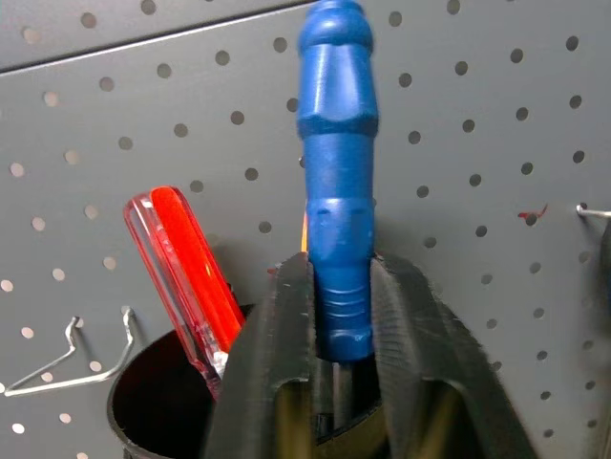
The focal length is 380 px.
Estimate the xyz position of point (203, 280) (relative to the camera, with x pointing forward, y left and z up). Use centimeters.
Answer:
(14.2, 3.8, -1.9)

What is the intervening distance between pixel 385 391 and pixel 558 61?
0.20 meters

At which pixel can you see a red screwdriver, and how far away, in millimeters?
(186,257), 143 millimeters

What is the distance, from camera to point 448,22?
0.18 meters

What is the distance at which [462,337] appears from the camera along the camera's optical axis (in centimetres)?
6.5

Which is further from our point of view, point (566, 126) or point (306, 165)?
point (566, 126)

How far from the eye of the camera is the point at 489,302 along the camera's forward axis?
0.733 ft

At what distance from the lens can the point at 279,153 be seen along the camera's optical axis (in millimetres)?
197

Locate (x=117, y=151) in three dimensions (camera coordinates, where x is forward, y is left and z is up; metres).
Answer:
(0.194, 0.096, 0.041)

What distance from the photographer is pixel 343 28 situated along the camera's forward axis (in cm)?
8.7

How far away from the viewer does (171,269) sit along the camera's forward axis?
0.14m

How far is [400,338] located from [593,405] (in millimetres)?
268

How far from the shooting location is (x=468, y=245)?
213 mm

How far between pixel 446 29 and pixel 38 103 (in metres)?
0.21

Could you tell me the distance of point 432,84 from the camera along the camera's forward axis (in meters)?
0.19

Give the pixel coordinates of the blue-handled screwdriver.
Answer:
(335, 190)

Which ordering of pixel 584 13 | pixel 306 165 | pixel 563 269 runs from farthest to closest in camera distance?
pixel 563 269 > pixel 584 13 > pixel 306 165

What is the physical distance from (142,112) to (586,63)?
0.23 m
